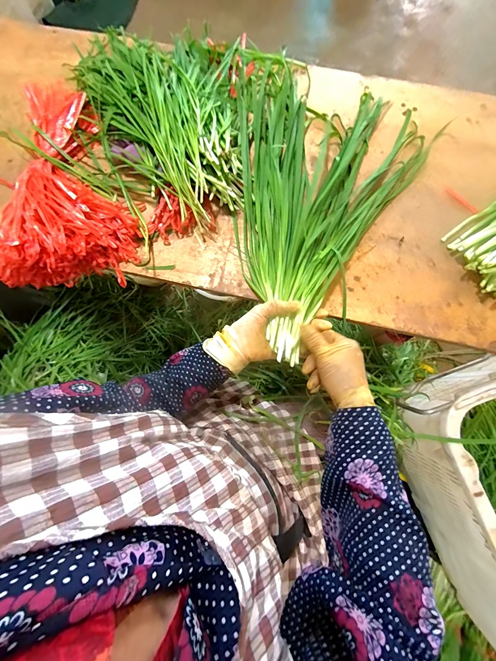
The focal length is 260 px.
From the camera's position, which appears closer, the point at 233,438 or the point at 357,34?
the point at 233,438

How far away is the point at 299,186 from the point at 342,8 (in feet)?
5.84

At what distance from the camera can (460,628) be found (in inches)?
27.35

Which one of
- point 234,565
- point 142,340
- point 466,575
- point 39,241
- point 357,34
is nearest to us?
point 234,565

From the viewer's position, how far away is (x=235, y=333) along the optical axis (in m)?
0.37

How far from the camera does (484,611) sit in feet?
1.90

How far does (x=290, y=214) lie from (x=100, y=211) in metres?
0.30

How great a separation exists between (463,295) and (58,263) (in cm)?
62.4

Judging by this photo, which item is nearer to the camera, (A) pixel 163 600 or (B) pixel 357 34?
(A) pixel 163 600

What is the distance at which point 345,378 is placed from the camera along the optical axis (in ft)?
0.99

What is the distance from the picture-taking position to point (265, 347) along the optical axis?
1.223ft

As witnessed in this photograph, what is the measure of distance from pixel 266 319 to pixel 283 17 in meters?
1.88

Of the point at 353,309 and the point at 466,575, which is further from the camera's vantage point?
the point at 466,575

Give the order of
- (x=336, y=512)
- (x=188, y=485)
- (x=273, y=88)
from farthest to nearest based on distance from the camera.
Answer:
(x=273, y=88) > (x=336, y=512) > (x=188, y=485)

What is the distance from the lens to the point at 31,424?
0.569 ft

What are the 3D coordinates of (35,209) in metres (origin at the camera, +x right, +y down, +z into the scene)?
(-0.316, -0.180, 0.384)

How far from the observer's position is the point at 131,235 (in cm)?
41.7

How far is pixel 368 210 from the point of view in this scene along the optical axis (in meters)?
0.41

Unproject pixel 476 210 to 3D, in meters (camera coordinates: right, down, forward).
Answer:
(0.372, -0.196, 0.420)

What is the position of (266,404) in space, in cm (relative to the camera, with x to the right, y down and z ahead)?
(3.5, 14.2, 49.5)

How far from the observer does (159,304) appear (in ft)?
3.42

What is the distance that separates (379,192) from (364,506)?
44.0cm

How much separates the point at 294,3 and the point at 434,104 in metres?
1.58
